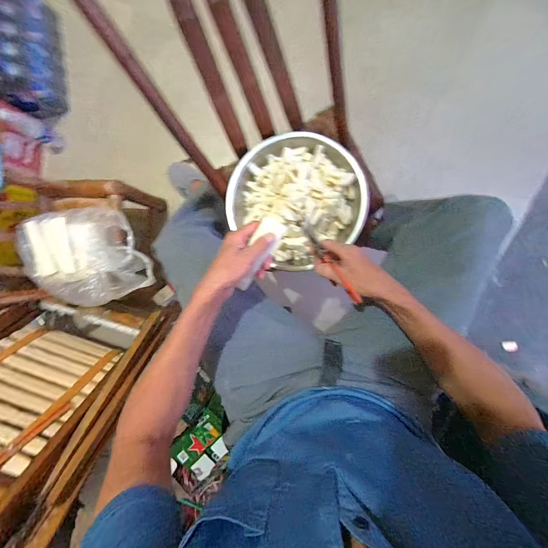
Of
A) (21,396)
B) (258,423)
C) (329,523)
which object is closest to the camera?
(329,523)

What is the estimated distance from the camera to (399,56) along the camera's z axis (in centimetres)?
109.1

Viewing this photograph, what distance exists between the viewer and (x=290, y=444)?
0.323 meters

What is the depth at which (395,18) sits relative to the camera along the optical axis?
1.053 metres

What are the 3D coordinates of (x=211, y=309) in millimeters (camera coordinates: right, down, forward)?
(-97, 55, 402)

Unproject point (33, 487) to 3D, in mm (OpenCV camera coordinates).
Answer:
(-537, 477, 576)

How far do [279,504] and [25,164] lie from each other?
4.356 ft

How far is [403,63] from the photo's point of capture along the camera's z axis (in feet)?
3.551

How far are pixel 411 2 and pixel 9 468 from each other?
6.333 ft

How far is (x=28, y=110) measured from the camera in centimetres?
91.6

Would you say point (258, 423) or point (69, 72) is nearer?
point (258, 423)

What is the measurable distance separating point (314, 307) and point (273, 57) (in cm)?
76.0

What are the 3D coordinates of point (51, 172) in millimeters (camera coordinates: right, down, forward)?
(-881, -402, 1021)

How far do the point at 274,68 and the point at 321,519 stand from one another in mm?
710

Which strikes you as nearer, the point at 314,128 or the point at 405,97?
the point at 314,128

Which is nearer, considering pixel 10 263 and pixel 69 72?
pixel 10 263

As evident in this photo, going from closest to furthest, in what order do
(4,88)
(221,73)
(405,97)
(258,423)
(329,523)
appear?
(329,523)
(258,423)
(221,73)
(4,88)
(405,97)

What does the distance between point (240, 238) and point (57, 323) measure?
3.658 feet

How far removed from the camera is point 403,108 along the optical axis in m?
1.115

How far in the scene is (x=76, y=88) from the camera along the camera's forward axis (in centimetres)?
98.8

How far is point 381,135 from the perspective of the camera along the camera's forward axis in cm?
121.6

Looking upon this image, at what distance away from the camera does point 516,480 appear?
325 millimetres
